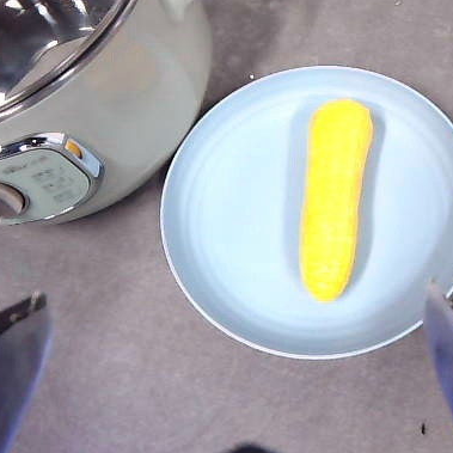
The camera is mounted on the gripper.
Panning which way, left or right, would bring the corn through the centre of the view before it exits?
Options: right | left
right
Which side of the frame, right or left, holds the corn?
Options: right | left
right
